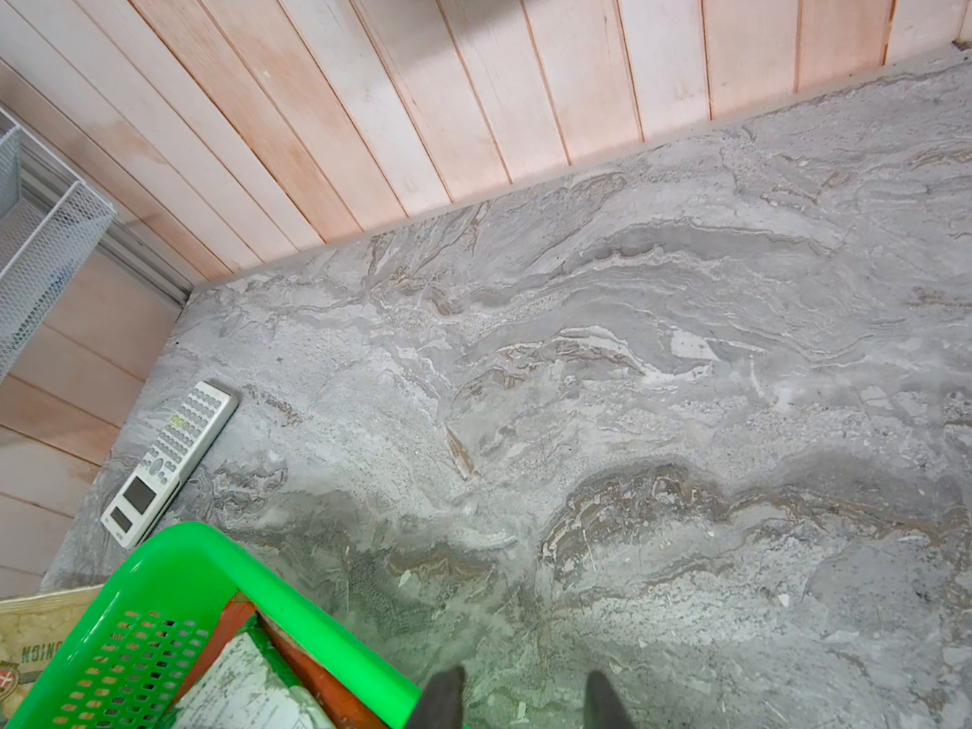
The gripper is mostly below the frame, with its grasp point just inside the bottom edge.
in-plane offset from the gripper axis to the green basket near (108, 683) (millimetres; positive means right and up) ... -275, -201
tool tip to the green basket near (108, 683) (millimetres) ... 371
